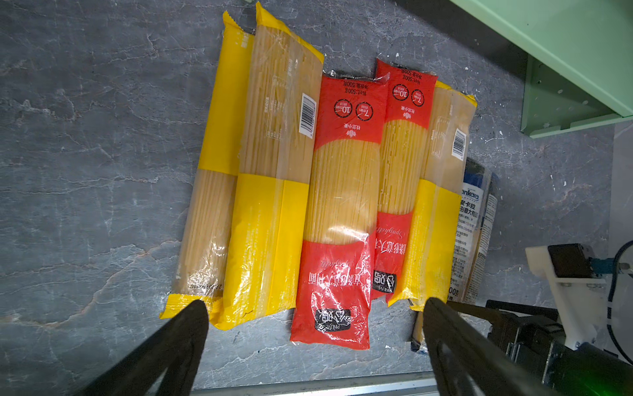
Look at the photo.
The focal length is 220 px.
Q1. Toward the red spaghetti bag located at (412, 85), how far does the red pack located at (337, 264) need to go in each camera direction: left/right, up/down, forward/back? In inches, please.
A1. Right by 3.9 inches / up by 7.8 inches / forward by 1.9 inches

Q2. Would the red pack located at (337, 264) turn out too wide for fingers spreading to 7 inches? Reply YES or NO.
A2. NO

